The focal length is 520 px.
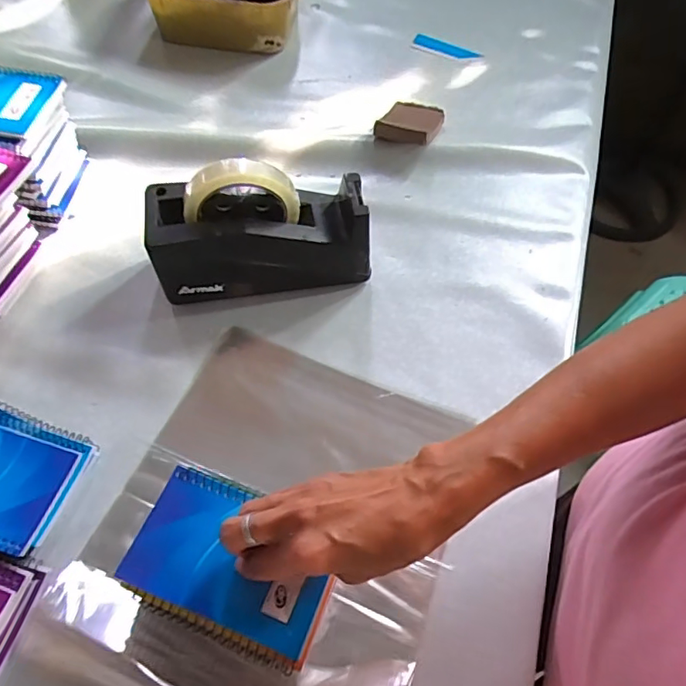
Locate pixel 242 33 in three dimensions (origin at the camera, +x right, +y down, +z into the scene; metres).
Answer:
(-0.133, -0.409, 0.691)

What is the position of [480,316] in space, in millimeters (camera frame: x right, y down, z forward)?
(139, -27, 529)

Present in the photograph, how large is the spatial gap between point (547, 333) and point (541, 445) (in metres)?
0.252

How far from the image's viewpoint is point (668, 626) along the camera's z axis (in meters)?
0.286

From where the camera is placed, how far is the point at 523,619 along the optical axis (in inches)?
15.47

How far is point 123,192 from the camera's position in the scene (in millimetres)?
586

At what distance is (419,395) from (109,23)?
700mm

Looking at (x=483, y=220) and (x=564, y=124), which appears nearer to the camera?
(x=483, y=220)

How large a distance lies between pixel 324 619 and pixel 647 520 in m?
0.231

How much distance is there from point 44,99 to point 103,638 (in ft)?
1.586

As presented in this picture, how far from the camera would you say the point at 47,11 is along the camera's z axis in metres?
0.739

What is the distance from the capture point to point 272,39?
702mm

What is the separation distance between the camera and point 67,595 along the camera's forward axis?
14.67 inches

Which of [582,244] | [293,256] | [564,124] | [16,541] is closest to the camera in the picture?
[16,541]

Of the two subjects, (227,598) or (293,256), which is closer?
(227,598)

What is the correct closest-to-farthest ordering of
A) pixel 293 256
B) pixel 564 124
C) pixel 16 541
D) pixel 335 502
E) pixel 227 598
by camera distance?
pixel 335 502, pixel 227 598, pixel 16 541, pixel 293 256, pixel 564 124

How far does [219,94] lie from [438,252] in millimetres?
360

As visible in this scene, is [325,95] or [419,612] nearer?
[419,612]

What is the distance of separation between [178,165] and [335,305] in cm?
26.2

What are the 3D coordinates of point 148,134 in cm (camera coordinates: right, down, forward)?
(-22.9, -24.6, 61.6)

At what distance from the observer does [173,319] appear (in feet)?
1.672

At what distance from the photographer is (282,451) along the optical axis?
450 mm

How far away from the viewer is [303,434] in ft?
1.503
